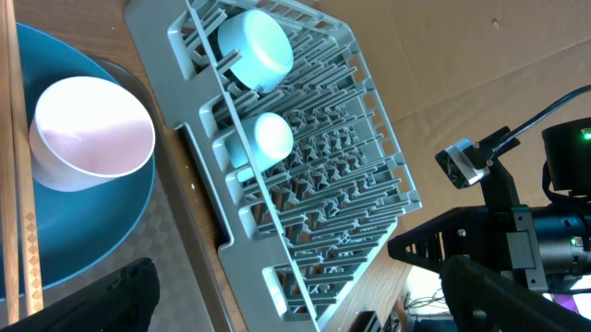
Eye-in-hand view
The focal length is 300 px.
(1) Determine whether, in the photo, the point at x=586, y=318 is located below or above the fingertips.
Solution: Below.
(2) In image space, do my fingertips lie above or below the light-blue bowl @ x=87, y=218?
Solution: Below.
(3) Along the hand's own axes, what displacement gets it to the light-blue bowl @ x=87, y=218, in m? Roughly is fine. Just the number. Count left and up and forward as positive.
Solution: 0.18, -0.08, 0.14
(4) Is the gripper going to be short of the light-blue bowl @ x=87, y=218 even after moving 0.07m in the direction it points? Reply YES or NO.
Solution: YES.
